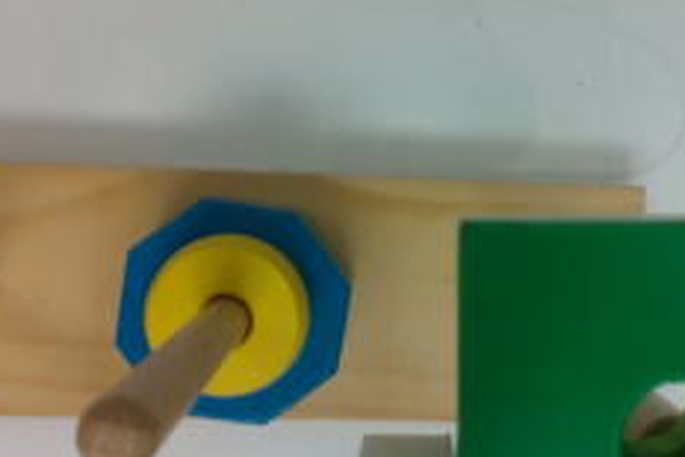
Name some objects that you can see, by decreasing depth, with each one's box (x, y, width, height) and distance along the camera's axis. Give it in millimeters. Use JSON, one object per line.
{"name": "blue octagonal block", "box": [118, 198, 233, 227], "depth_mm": 286}
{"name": "yellow round block", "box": [145, 233, 165, 165], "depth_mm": 264}

